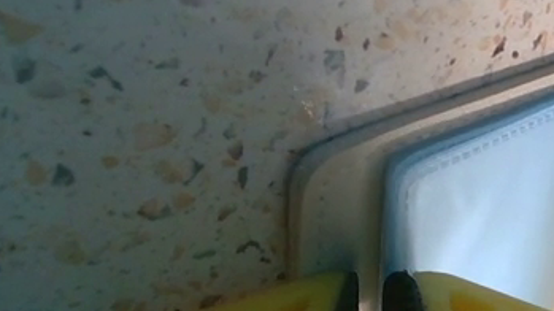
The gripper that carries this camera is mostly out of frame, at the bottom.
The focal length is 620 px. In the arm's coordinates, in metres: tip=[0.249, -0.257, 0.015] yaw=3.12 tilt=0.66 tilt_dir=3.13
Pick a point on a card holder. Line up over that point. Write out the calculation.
Card holder: at (473, 203)
Spot straight below the gripper: (378, 302)
Gap right in the image ~ 0.020 m
Gap up in the image ~ 0.008 m
Image right, in the arm's axes = (cos(yaw), sin(yaw)) = (cos(3.12), sin(3.12)) = (-1.000, 0.022)
Image up, in the arm's axes = (-sin(yaw), cos(yaw)) = (-0.022, -1.000)
Move = gap right * image right + gap up * image up = 0.020 * (-1.000, 0.022) + 0.008 * (-0.022, -1.000) = (-0.020, -0.008) m
New position = tip + move = (0.249, -0.257) + (-0.020, -0.008) = (0.229, -0.265) m
Distance to move = sqrt((-0.020)**2 + (-0.008)**2) = 0.022 m
Lined up before the move (within 0.02 m)? 0.022 >= 0.02, so no
